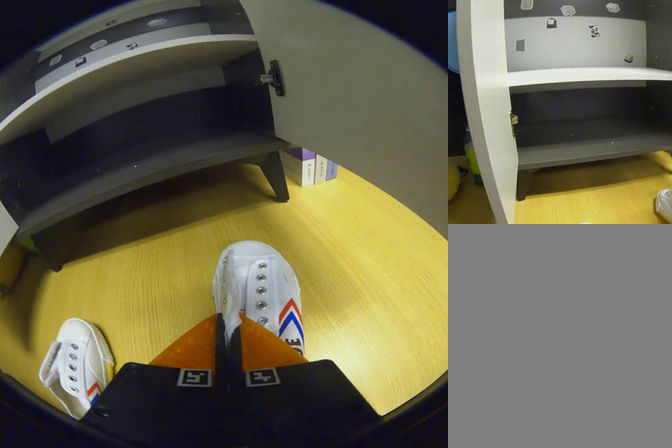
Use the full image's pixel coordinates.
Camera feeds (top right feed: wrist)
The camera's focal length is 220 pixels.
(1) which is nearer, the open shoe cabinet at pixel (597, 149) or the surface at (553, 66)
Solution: The open shoe cabinet at pixel (597, 149) is nearer.
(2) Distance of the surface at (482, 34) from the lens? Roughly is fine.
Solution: Its depth is about 23 centimetres.
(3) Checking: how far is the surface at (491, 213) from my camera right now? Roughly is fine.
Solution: It's roughly 44 centimetres from the lens.
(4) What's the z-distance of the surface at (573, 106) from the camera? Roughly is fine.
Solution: That's 76 centimetres.
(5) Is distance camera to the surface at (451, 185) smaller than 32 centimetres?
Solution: nope
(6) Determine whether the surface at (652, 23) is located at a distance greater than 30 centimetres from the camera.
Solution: yep
